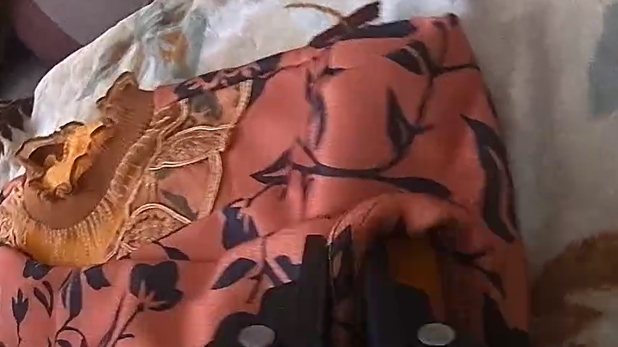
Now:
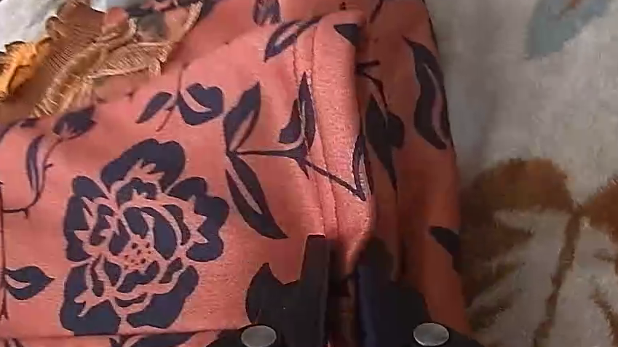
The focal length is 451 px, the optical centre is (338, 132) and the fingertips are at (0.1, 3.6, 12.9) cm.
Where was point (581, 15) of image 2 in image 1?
out of view
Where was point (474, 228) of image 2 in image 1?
[547, 314]
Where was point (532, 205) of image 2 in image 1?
[602, 282]
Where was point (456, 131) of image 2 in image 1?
[524, 214]
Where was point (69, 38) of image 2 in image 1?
[123, 124]
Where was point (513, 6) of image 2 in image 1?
[572, 54]
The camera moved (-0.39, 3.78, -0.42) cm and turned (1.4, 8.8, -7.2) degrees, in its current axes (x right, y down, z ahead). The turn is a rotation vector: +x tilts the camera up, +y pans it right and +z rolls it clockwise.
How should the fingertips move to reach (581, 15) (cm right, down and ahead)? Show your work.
In image 1: out of view, so can't triangulate
Depth by eye ≈ 16.6 cm
Right of the camera ≈ 10.3 cm
Down from the camera ≈ -5.0 cm
Offset = (right, down, depth) - fingertips = (10.3, -5.0, 16.6) - (0.1, 3.6, 12.9) = (10.2, -8.6, 3.7) cm
Between the fingers? no
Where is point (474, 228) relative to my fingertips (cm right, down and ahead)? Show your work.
In image 1: (547, 314)
Lens distortion: too large to triangulate
Depth by eye ≈ 13.7 cm
Right of the camera ≈ 4.4 cm
Down from the camera ≈ 3.1 cm
Offset = (right, down, depth) - fingertips = (4.4, 3.1, 13.7) - (0.1, 3.6, 12.9) = (4.3, -0.5, 0.8) cm
Between the fingers? maybe
